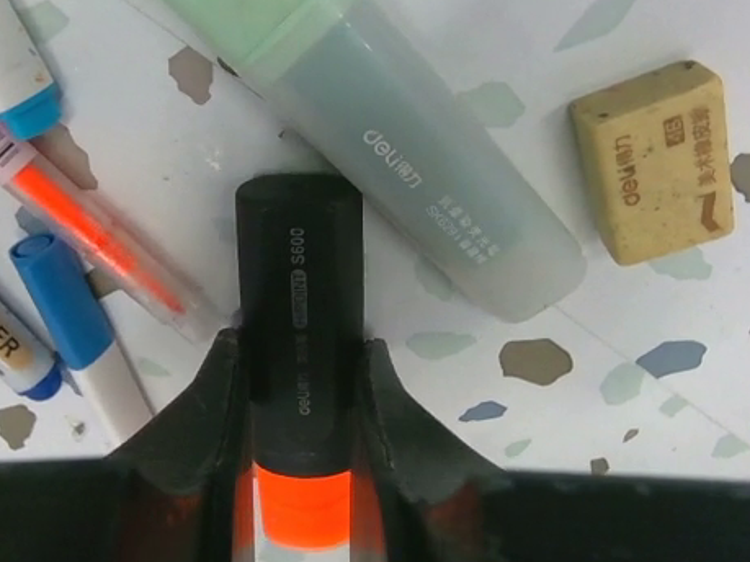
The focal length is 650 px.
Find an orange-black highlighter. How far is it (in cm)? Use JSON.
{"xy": [298, 309], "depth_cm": 12.7}
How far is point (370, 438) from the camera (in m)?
0.100
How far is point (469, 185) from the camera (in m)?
0.116
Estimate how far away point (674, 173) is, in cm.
11.3
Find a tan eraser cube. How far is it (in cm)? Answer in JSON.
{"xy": [654, 164], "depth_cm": 11.2}
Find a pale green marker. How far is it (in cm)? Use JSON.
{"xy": [316, 80], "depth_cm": 10.2}
